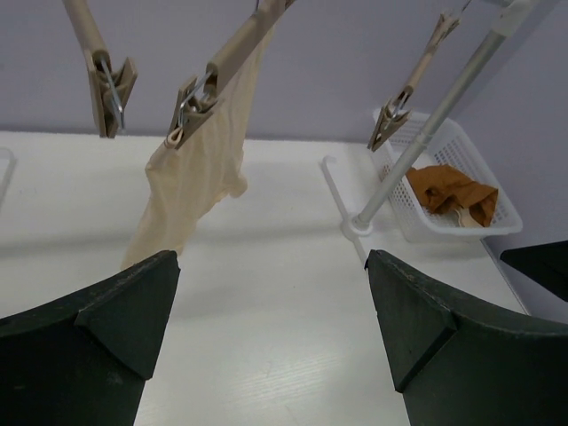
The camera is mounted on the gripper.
Relative to the camera, pixel column 286, row 383 sits at a depth of 50.9 cm.
The estimated depth of pixel column 443, row 169 from the camera is 79.0 cm.
The vector from pixel column 443, row 169 to pixel column 286, row 383 has a length of 57.7 cm.
The distance from the camera to pixel column 543, row 50 is 70.9 cm.
